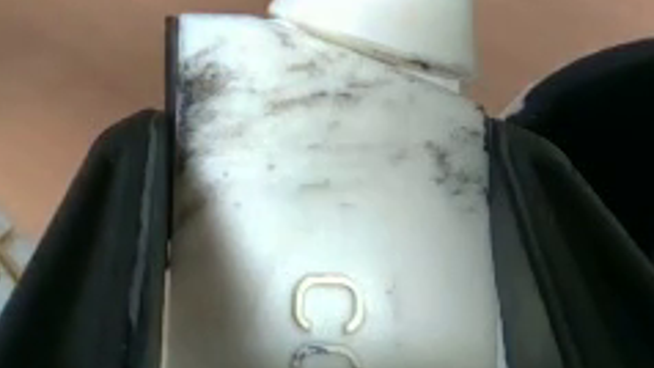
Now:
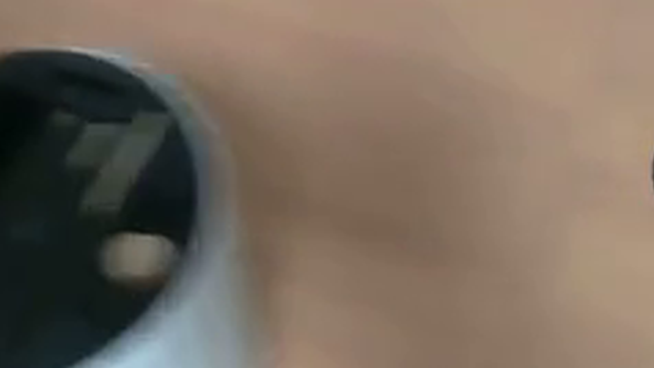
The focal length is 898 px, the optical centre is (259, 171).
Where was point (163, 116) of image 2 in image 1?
out of view
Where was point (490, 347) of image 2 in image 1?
out of view
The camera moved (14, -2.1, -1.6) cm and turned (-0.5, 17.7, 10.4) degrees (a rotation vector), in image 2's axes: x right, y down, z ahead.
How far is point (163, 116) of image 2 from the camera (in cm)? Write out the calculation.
Same point in image 1: out of view, so can't triangulate
Depth ~ 34.5 cm
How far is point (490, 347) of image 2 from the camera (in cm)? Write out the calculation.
Same point in image 1: out of view, so can't triangulate
Depth ~ 50.0 cm
